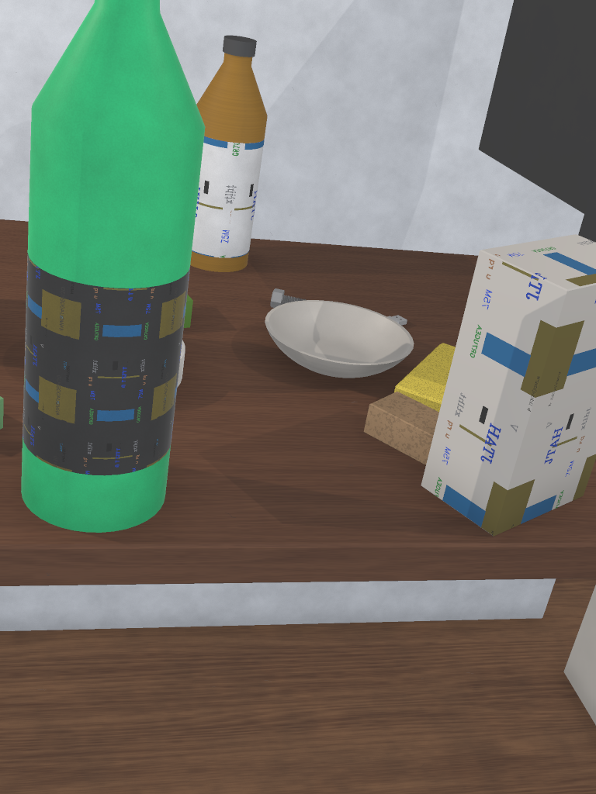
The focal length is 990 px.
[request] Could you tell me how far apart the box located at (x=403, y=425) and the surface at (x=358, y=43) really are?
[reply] Straight line: 60.4 cm.
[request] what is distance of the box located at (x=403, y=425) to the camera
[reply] The box located at (x=403, y=425) sits about 71.1 cm away.
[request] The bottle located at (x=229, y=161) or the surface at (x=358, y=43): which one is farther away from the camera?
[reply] The surface at (x=358, y=43), I'd say.
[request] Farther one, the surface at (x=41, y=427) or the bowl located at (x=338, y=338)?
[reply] The bowl located at (x=338, y=338), I'd say.
